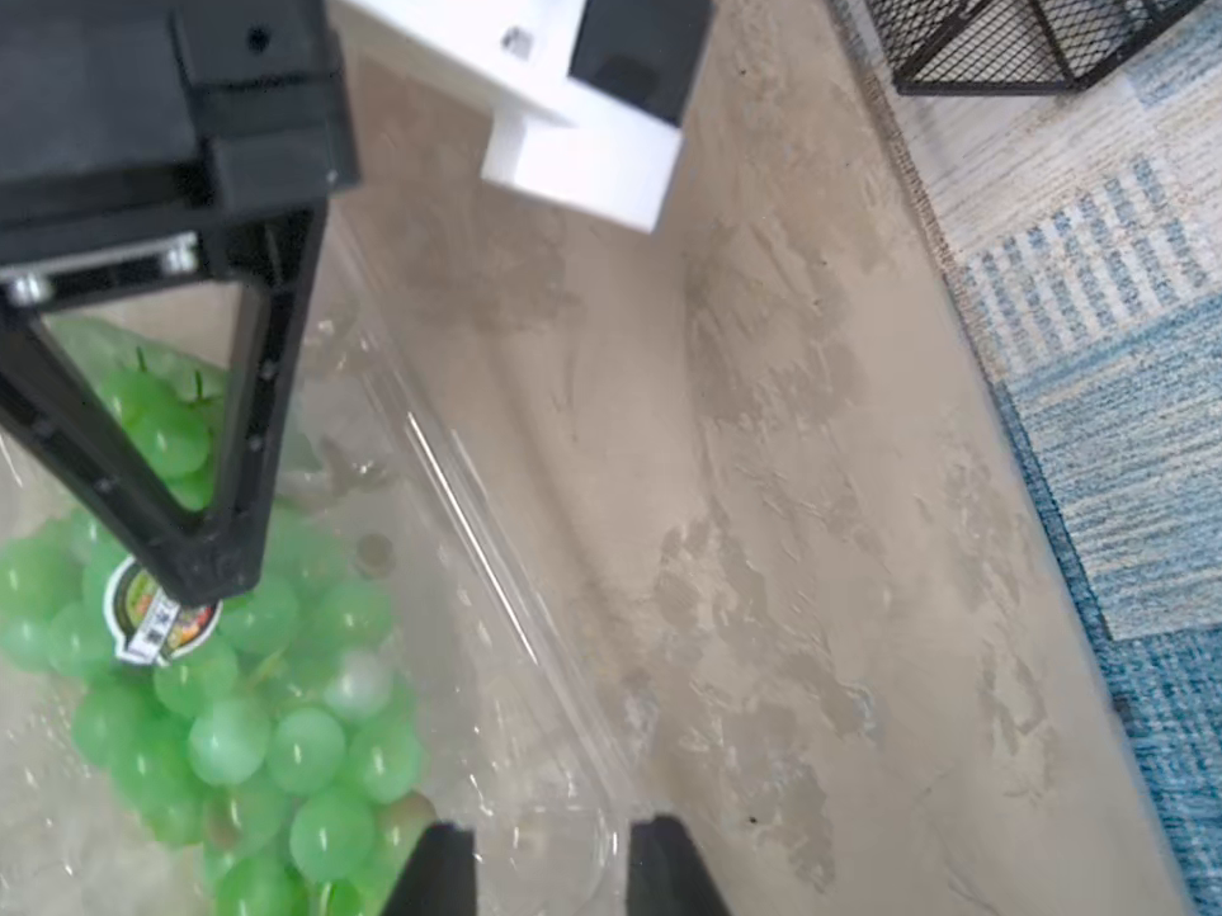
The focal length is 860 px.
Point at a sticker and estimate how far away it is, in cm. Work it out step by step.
Position in the image: (157, 632)
Edges: (104, 596), (195, 648)
Size in the image = sqrt((195 - 104)**2 + (648 - 596)**2) = 105 px
Actual size ~ 2.7 cm
Depth = focal length * actual size / size in the image = 860 * 2.7 / 105 = 22.1 cm
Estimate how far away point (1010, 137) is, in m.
0.455
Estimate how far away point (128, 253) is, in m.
0.135
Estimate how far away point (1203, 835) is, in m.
0.402
